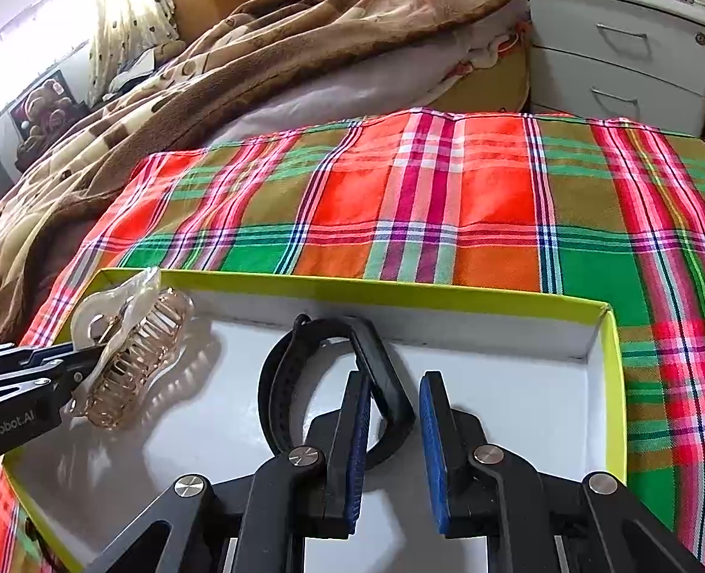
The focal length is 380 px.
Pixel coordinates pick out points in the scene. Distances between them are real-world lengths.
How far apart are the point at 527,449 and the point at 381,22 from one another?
2.116ft

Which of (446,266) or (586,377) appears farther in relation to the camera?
(446,266)

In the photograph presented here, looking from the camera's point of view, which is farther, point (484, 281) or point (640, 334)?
point (484, 281)

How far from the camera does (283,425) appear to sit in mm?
135

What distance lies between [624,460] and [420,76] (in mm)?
589

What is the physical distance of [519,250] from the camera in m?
0.166

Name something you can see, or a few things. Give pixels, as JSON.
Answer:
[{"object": "black band", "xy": [333, 363]}]

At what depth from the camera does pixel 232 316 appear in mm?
180

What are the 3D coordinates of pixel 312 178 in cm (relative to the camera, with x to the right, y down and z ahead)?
(-2.6, -6.8, 23.0)

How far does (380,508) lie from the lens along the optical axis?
0.111 meters

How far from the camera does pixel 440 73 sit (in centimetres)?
54.3

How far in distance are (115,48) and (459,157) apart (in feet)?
8.310

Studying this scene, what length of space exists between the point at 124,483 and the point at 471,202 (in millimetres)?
232

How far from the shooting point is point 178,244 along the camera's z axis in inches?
9.84

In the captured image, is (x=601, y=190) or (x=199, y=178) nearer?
(x=601, y=190)

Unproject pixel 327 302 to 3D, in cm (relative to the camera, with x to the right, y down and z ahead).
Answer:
(-1.0, 0.7, 14.9)

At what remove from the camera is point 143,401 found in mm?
165

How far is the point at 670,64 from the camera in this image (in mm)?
384
